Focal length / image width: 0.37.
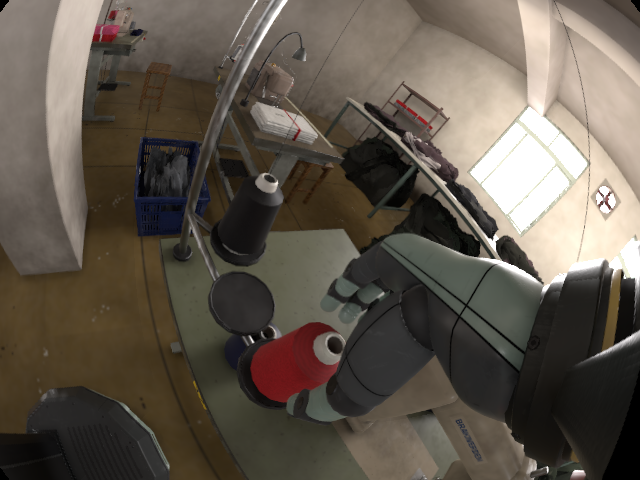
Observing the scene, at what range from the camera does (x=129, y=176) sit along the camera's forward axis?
1.246 m

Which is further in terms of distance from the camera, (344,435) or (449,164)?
(449,164)

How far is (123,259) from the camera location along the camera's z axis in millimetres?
943

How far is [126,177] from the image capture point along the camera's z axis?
1.225 metres

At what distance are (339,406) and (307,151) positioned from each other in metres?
1.118

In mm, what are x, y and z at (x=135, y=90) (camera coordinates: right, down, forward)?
(-2290, -1855, 1877)

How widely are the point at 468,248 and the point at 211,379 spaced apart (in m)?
2.823

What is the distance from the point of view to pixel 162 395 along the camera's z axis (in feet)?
2.265

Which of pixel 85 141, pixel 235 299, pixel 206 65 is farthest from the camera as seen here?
pixel 206 65

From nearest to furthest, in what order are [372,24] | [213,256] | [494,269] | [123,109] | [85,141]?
[494,269]
[213,256]
[85,141]
[123,109]
[372,24]

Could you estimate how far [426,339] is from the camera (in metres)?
0.078

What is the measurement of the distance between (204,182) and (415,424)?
141.1 cm

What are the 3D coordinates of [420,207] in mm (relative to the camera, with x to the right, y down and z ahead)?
(1137, -368, 2498)

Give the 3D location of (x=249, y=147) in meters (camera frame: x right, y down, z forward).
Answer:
(-0.754, -0.990, 2.324)

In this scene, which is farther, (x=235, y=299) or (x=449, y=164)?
(x=449, y=164)

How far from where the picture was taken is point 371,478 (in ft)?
0.926

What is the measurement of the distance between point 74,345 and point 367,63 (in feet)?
19.529

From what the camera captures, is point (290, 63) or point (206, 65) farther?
point (290, 63)

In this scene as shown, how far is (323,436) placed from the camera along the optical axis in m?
0.318

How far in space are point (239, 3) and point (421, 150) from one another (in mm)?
3458

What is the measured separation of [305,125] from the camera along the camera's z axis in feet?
3.611

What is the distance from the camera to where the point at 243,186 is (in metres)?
0.272

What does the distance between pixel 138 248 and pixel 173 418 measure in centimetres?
88.5
